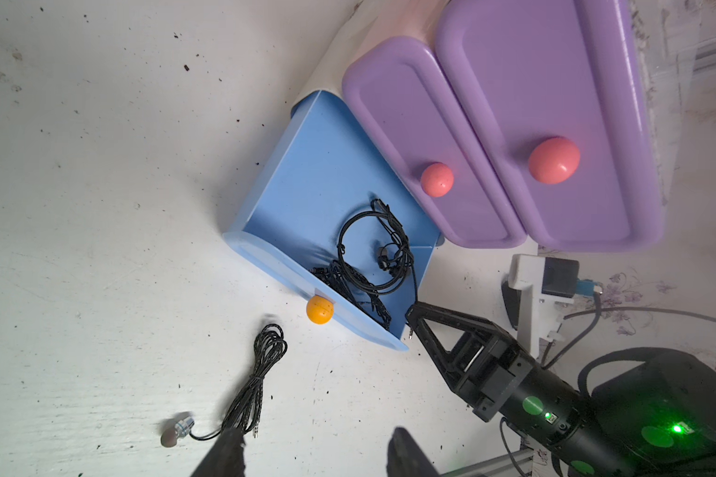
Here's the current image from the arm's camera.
Operator: For a person standing opposite the camera and facing it, which side of the orange knob at 321,309 is the pink knob at 554,160 on from their point of view, right or left?
Robot: Left.
Operator: Which is nearer to bumping into the bottom border of the picture: the pink knob at 554,160 or the orange knob at 321,309?
Robot: The orange knob.
Operator: Which side of the pink knob at 554,160 is its near side to the gripper, left or right, as the camera sees it?
Robot: Left.
Operator: Should the photographer's focus distance for the orange knob at 321,309 be set farther or nearer compared with that for the pink knob at 554,160?
Robot: Farther.
Operator: In a depth map where nearer surfaces are rendered brighter, which of the orange knob at 321,309 or the pink knob at 554,160 would appear darker?
Robot: The orange knob.
